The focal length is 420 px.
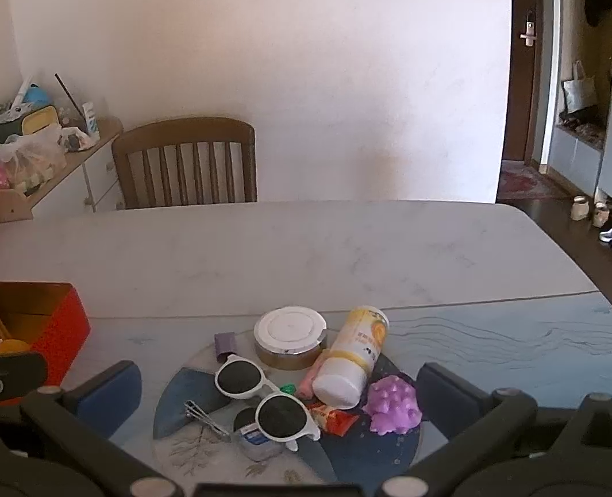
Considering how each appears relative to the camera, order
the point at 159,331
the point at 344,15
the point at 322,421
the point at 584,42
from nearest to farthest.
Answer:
the point at 322,421 < the point at 159,331 < the point at 344,15 < the point at 584,42

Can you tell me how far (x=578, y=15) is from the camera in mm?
2279

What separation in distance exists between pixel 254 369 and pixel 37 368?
25.2 centimetres

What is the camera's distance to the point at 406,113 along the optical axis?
130.2cm

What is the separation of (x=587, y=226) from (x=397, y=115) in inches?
68.03

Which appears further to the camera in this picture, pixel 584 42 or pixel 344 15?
pixel 584 42

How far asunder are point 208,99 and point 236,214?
703 mm

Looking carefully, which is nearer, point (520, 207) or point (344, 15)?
point (344, 15)

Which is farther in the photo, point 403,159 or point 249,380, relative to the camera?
point 403,159

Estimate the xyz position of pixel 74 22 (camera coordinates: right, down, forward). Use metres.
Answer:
(-0.720, -0.730, 1.077)

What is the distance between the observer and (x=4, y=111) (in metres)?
1.004

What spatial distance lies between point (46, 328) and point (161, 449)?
0.554ft

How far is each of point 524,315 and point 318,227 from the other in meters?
0.335

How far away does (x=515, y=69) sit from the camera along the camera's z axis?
2.737 m

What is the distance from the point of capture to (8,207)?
0.740 meters

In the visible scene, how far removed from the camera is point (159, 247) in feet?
2.067

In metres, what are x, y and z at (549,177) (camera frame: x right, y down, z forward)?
(1.840, -0.543, 2.828)

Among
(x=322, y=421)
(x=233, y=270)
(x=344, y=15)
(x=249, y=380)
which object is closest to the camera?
(x=322, y=421)

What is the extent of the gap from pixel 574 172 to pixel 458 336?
9.112 feet

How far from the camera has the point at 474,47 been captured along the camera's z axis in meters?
1.190

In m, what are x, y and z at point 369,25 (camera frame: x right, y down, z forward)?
(0.197, -0.669, 1.156)

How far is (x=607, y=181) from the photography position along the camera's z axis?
215.7 centimetres

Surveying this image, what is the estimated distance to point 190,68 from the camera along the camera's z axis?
1.199 metres
